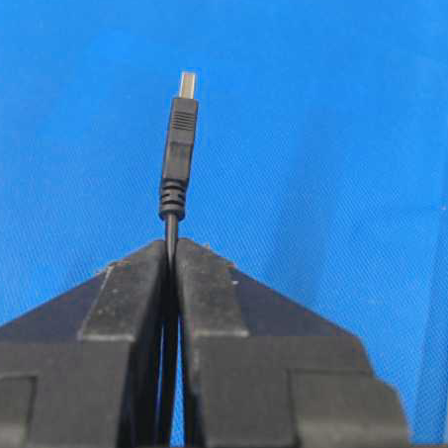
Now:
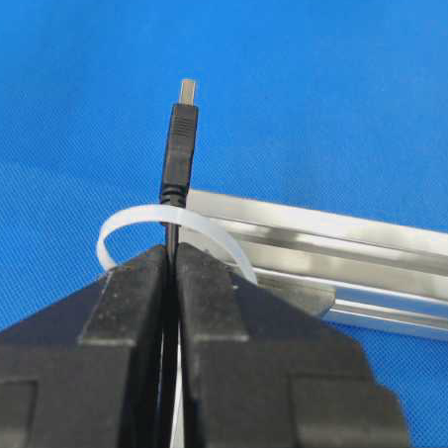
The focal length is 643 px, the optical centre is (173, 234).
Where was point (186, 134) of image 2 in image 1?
moved
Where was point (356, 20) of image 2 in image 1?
out of view
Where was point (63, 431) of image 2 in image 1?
on the gripper
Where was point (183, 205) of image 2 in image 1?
moved
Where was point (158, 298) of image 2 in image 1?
on the gripper
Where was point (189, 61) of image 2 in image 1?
out of view
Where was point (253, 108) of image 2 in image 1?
out of view
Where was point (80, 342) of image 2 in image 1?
on the gripper
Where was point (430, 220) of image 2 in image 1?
out of view
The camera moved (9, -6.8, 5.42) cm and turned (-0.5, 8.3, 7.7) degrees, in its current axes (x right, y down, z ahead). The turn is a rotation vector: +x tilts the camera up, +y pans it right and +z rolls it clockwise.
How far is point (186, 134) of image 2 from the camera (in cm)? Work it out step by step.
In image 1: it moved, so can't triangulate
Depth: about 15.0 cm
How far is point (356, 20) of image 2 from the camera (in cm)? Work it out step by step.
In image 1: out of view, so can't triangulate
Depth: about 29.3 cm
